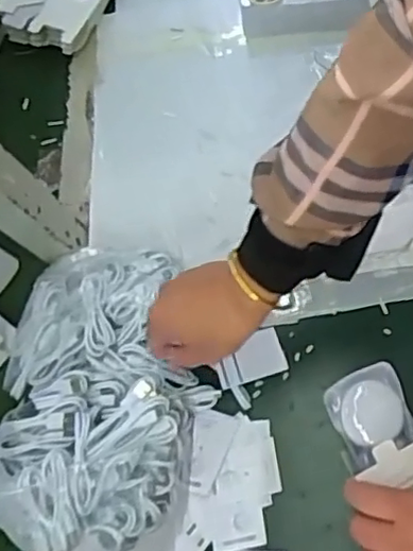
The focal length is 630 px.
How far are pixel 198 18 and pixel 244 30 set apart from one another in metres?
0.07

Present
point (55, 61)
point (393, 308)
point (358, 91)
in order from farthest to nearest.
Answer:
1. point (55, 61)
2. point (393, 308)
3. point (358, 91)

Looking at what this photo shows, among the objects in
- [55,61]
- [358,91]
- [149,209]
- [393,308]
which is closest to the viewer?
[358,91]

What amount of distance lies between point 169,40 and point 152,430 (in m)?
0.47

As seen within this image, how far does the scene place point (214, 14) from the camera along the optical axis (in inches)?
31.03

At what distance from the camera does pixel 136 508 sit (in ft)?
1.87

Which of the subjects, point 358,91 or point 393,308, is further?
point 393,308

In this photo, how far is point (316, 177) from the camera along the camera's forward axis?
0.40 m

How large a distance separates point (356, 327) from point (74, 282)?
286 mm

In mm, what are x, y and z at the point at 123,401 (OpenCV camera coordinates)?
(-69, 106, 611)

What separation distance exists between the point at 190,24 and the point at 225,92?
0.11 metres

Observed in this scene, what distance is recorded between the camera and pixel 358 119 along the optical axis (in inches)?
14.11

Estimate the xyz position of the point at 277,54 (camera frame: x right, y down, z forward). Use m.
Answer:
(0.089, -0.282, 0.759)

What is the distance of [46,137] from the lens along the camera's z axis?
2.608 ft

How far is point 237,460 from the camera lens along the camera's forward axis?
0.62 metres

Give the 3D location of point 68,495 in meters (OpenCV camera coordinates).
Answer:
(-0.108, 0.173, 0.586)

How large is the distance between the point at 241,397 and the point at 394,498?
0.18 meters

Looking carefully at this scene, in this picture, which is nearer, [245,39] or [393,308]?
[393,308]

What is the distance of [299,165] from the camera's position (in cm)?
40.4

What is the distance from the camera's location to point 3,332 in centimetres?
72.2

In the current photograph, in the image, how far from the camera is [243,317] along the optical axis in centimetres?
49.4

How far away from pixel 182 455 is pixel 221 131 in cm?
36.6

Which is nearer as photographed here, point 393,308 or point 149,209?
point 393,308
